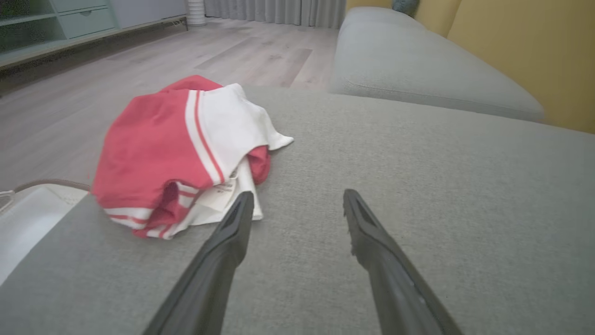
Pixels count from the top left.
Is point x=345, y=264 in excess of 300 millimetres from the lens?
No
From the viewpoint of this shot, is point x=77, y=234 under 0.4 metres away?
Yes
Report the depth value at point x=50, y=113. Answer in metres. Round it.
1.03 metres
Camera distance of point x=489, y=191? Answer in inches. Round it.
9 inches
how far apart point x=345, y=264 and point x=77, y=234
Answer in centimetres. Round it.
22 centimetres
